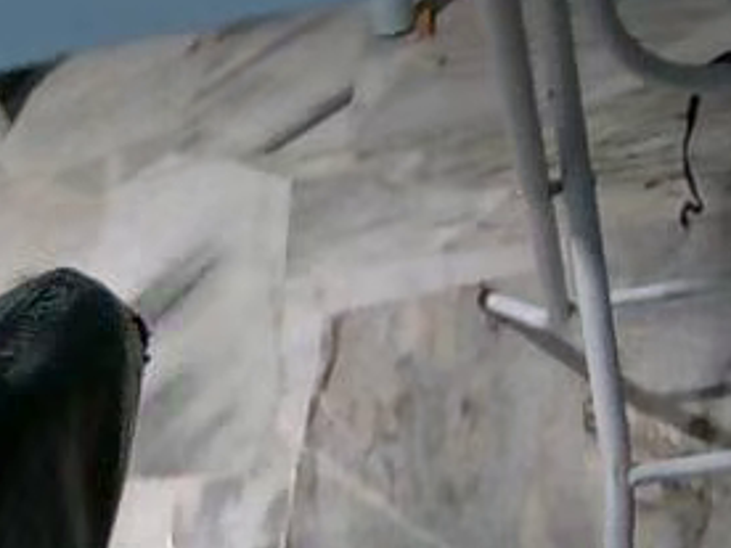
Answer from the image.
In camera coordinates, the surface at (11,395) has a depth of 0.075m.
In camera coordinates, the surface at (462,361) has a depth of 1.193m.
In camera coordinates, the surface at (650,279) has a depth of 1.226m.
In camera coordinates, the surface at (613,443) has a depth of 0.829m.
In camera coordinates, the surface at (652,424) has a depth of 1.052m.
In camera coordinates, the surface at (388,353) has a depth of 1.237m.
